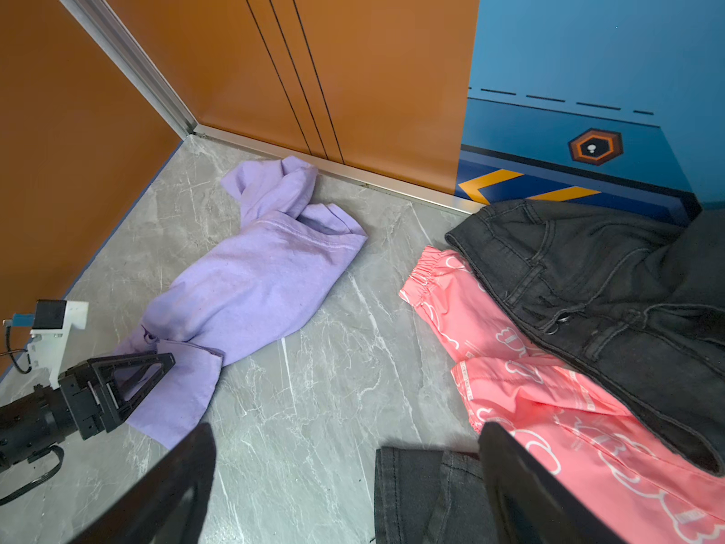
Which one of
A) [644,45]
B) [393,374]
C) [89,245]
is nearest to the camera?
[644,45]

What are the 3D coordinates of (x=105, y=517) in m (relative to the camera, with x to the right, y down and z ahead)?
(-0.052, 0.046, 0.060)

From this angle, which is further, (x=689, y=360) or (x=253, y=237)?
(x=253, y=237)

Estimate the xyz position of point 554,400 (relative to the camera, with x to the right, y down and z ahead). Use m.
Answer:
(0.168, 0.105, 0.280)

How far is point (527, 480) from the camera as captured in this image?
73 mm

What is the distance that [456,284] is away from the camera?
373 mm

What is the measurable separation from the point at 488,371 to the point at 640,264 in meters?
0.178

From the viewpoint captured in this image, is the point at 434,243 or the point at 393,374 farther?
the point at 434,243

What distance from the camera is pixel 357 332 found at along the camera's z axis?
409mm

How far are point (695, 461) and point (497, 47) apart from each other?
0.334 m

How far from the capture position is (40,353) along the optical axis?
318 millimetres

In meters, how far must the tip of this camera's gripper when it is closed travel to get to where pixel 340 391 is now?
0.304

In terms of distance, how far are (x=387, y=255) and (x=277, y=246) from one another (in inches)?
6.19

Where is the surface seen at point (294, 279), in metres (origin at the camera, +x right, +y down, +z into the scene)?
(-0.094, 0.010, 0.413)

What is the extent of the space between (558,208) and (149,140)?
77.3cm

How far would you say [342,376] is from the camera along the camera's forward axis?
1.281 feet

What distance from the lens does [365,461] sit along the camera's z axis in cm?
35.1

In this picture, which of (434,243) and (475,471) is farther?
(434,243)

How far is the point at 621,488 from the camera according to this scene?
0.232 meters

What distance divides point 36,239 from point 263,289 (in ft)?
1.545

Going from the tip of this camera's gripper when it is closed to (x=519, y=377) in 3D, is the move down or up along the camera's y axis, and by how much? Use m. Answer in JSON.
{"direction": "down", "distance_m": 0.044}

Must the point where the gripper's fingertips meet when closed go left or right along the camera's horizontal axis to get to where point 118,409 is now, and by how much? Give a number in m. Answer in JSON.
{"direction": "left", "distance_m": 0.250}

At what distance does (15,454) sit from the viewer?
0.280 metres

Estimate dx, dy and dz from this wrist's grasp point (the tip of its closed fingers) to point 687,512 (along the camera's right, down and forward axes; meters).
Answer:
(0.217, 0.098, 0.119)

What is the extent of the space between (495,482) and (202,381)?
1.351 feet

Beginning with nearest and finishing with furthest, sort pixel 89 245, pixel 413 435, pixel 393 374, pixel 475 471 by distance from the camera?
pixel 475 471
pixel 413 435
pixel 393 374
pixel 89 245

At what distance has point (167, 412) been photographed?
38.9 cm
